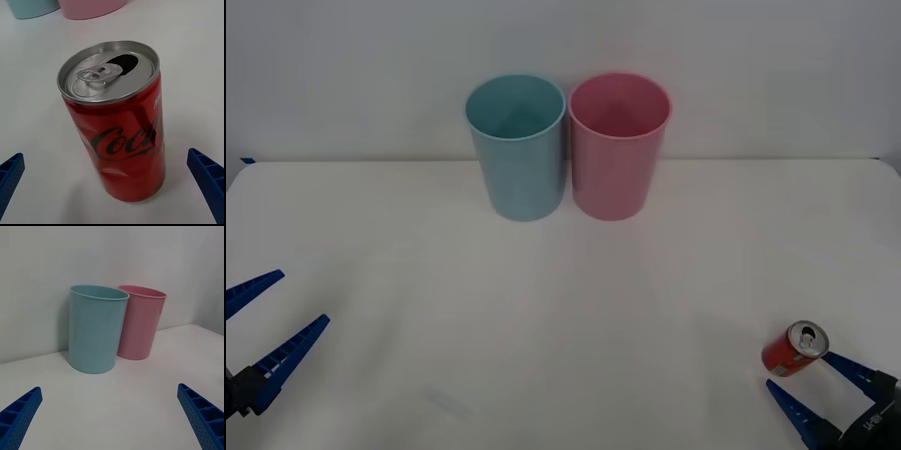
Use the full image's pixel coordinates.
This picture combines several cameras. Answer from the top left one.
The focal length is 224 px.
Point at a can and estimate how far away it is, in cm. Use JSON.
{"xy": [115, 138], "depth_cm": 11.0}
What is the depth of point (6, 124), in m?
0.26
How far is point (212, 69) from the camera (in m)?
0.25
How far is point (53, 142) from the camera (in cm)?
22.0
